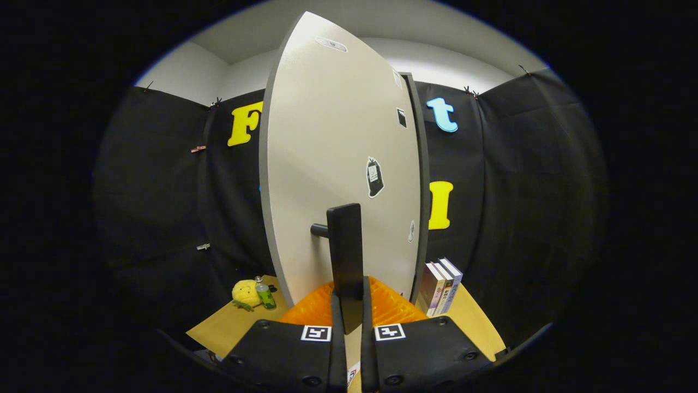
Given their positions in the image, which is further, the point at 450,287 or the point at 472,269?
the point at 472,269

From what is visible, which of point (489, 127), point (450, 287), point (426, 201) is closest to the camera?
point (426, 201)

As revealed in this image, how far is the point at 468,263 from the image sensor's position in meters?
0.977

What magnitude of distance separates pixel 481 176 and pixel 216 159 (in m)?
1.639

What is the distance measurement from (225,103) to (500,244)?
81.06 inches

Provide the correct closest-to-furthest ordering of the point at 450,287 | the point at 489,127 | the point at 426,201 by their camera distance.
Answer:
the point at 426,201 < the point at 450,287 < the point at 489,127

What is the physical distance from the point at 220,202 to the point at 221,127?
55.2 centimetres

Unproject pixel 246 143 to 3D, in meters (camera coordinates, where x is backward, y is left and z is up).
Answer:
(-0.836, 0.605, 0.394)

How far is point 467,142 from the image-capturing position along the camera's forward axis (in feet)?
2.877

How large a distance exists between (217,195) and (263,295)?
717 millimetres

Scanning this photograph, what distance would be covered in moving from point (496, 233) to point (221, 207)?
5.541 feet

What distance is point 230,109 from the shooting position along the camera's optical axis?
0.792 meters

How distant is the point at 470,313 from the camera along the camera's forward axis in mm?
472

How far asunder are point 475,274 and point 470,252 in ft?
0.678

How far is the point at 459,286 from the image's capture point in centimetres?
69.5

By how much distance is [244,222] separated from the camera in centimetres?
89.0

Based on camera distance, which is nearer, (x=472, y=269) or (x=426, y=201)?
(x=426, y=201)

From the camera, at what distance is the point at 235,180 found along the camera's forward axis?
0.865 m

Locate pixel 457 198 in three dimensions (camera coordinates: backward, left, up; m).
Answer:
(-0.932, -0.621, 0.035)

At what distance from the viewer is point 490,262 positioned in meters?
0.838

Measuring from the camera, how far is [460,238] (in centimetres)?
95.9

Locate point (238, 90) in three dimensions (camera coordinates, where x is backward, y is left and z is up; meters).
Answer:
(-0.778, 0.787, 0.890)

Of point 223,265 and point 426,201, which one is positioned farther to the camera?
point 223,265
